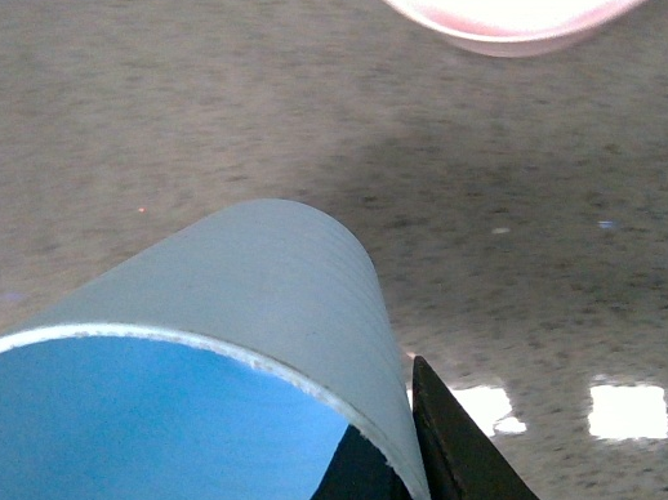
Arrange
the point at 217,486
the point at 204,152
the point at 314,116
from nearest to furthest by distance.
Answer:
the point at 217,486 → the point at 314,116 → the point at 204,152

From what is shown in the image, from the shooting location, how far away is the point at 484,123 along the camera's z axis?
208 mm

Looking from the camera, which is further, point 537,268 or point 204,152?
point 204,152

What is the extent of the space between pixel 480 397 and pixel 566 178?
0.304 ft

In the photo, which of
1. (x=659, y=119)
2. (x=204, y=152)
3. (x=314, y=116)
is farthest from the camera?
(x=204, y=152)

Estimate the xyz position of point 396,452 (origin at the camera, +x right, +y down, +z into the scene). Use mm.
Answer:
(8, 26, 66)

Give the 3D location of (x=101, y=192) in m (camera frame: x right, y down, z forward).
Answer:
(-0.126, -0.031, 0.279)

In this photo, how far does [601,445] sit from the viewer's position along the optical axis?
0.188 meters

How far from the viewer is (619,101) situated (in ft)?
0.624

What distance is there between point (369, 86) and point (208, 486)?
0.561 feet

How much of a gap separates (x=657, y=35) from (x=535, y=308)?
111mm

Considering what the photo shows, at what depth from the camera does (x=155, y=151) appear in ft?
0.877

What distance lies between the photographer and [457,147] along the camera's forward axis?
8.33 inches

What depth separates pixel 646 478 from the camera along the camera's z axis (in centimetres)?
18.2

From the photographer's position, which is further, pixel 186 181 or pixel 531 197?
pixel 186 181

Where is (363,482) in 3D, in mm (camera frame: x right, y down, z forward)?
(4, 30, 66)

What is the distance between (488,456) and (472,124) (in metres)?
0.164

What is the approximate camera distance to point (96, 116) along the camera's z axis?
11.11 inches

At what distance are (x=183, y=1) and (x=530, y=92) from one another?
17.9cm

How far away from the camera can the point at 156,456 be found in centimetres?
12.6

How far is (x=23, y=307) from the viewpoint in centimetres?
29.5

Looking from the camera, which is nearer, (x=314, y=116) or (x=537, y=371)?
(x=537, y=371)

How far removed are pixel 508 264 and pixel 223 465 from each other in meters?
0.130
